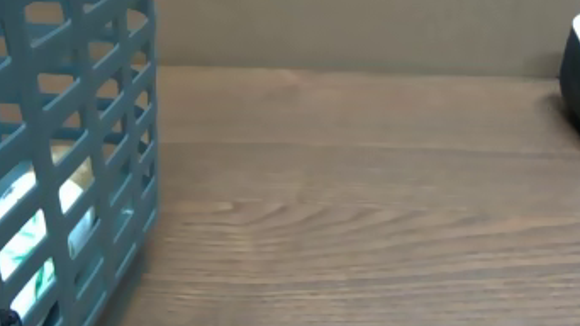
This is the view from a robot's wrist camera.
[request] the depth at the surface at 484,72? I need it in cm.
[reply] 61.5 cm
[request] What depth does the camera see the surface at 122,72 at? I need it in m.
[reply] 0.247 m
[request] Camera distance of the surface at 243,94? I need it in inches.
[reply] 22.6 in
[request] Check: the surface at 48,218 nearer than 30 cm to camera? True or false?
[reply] True
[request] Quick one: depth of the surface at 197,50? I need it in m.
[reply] 0.648 m
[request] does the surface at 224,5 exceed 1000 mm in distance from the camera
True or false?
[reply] False
